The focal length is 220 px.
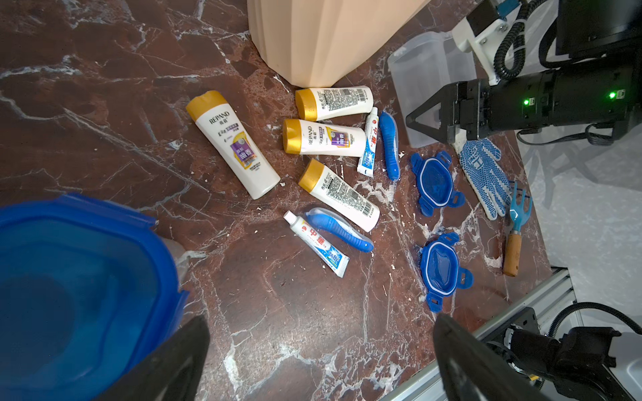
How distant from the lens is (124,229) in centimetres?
10.1

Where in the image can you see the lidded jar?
(69, 295)

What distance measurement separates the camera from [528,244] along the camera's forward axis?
51.5 centimetres

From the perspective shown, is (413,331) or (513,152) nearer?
(413,331)

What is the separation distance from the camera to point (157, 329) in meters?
0.102

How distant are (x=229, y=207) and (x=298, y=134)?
0.384ft

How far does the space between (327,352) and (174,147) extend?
29.0cm

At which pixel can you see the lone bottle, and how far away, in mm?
(232, 144), 244 mm

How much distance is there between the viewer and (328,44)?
227 millimetres

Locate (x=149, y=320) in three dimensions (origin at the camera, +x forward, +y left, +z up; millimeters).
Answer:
(100, 76, -51)

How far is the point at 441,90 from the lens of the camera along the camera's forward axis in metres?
0.283

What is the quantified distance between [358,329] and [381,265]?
0.089 metres

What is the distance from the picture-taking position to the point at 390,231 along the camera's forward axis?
13.89 inches

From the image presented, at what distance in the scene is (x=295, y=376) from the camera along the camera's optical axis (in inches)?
10.30

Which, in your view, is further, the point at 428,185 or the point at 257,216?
the point at 428,185

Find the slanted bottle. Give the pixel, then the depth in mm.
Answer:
(341, 196), 294 mm

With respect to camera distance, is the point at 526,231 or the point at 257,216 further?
the point at 526,231

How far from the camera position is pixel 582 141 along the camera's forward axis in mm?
524

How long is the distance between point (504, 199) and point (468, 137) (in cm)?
30.9

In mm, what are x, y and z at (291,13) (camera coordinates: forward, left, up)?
(209, 26, 162)
